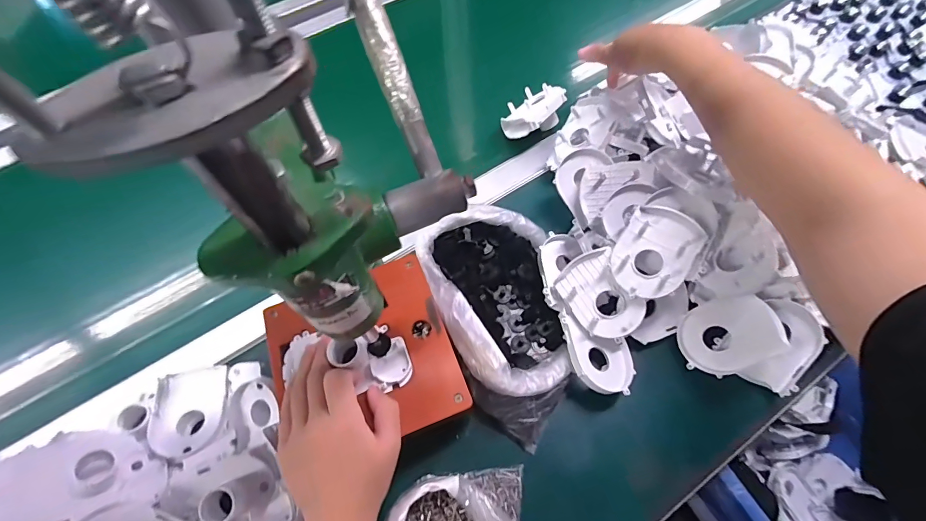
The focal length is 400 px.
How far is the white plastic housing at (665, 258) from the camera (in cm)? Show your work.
Edges: (680, 212), (630, 296)
Physical size ≈ 9.2 cm
Apparent size = √((680 − 630)² + (296 − 212)²) = 98 px
Depth = focal length × physical size / apparent size = 400 × 9.2 / 98 = 37.6 cm
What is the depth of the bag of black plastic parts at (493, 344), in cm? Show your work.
Edges: (442, 218), (535, 452)
Physical size ≈ 25.7 cm
Apparent size = √((535 − 442)² + (452 − 218)²) = 252 px
Depth = focal length × physical size / apparent size = 400 × 25.7 / 252 = 40.8 cm
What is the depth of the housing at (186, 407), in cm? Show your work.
Edges: (186, 371), (185, 457)
Physical size ≈ 8.2 cm
Apparent size = √((186 − 185)² + (457 − 371)²) = 86 px
Depth = focal length × physical size / apparent size = 400 × 8.2 / 86 = 38.1 cm
